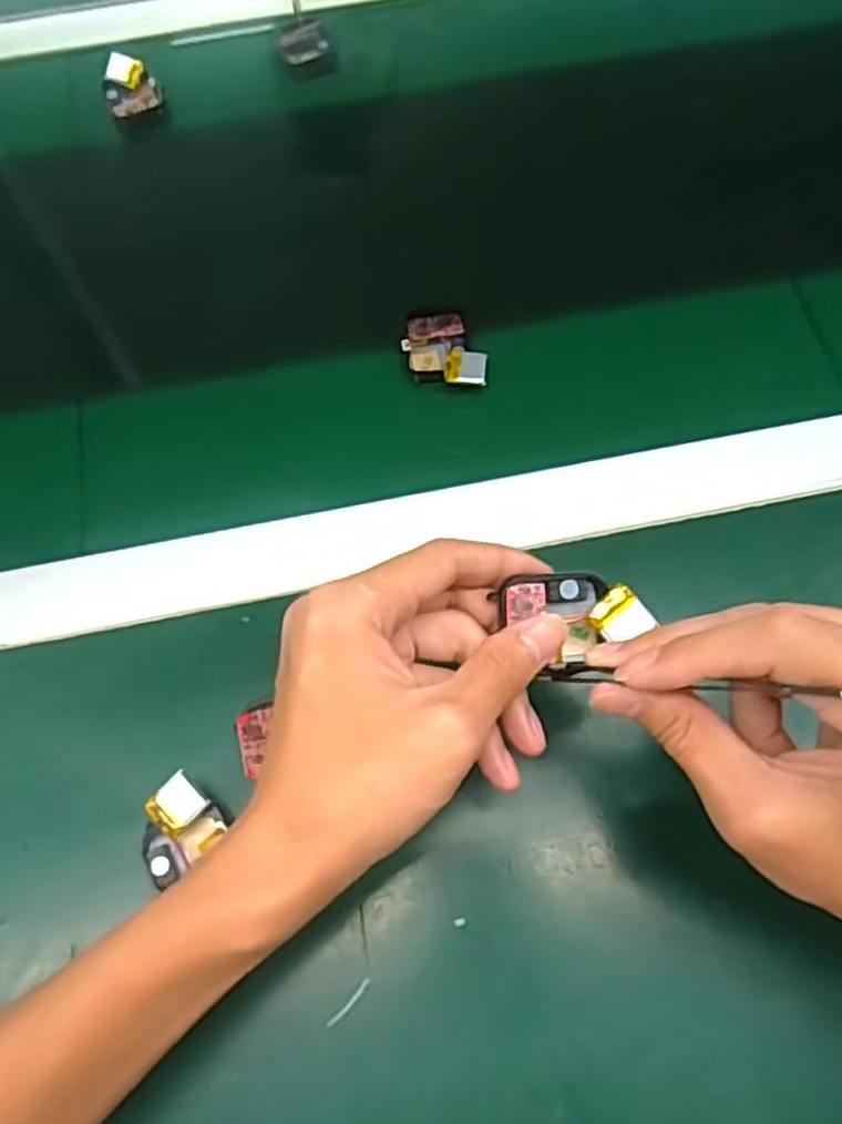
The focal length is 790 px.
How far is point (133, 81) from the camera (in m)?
0.517
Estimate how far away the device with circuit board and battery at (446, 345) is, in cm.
43.4
